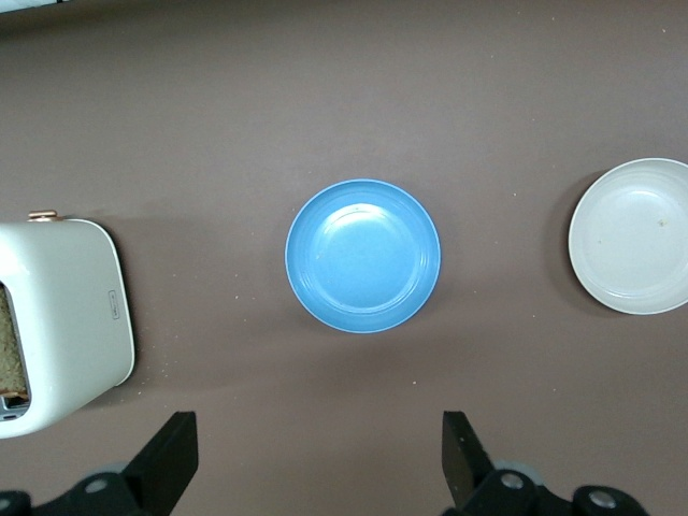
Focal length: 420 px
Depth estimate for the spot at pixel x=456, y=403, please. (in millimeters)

575

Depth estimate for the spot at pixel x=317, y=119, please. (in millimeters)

543

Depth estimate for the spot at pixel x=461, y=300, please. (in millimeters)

561

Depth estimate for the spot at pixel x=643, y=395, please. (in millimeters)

567

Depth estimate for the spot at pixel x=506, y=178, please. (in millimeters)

543

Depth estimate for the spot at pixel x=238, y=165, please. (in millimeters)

551

